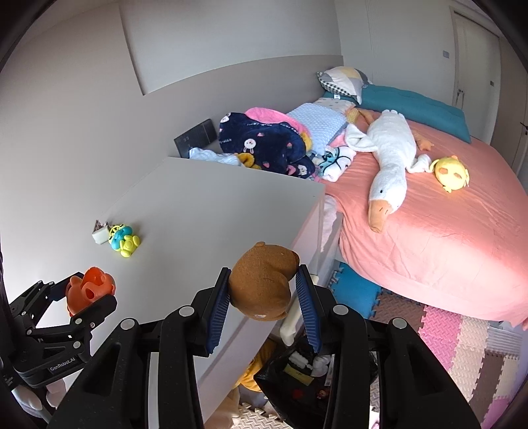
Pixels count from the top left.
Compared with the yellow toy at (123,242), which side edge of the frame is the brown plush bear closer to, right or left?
right
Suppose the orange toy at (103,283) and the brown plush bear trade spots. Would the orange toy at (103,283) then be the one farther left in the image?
no
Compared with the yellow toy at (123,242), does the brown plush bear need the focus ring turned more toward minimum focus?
yes
